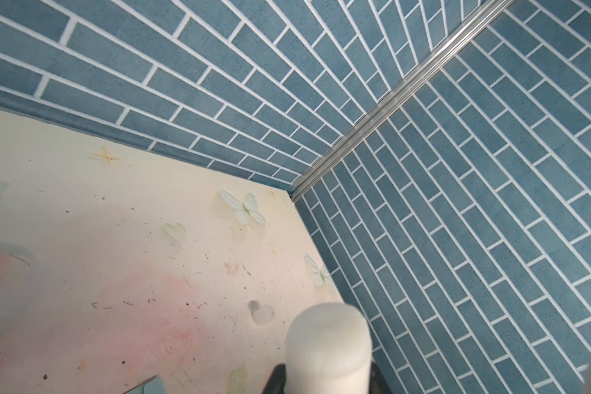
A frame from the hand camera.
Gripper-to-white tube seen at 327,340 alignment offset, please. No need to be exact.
Move 0 centimeters right and 3 centimeters up.

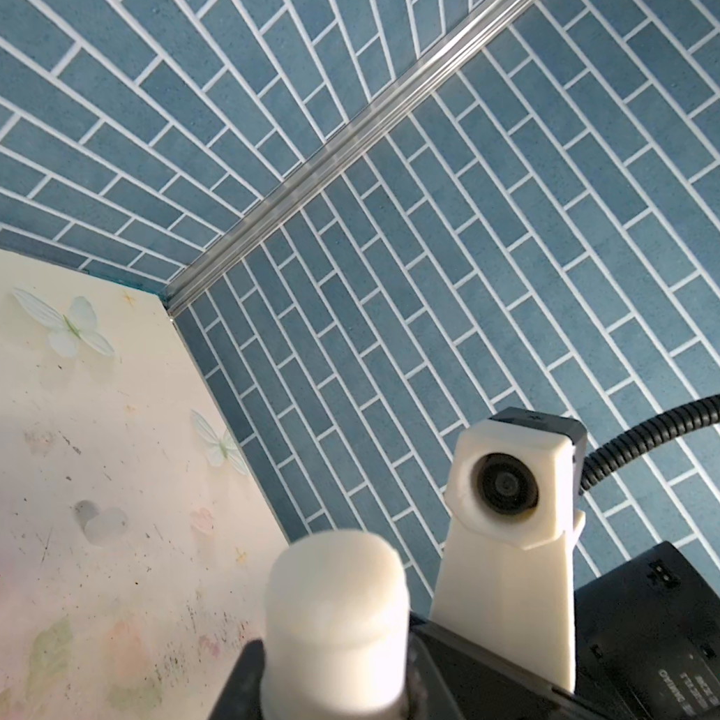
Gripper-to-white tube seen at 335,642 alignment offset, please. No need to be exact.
Move 0 centimeters right and 3 centimeters up.

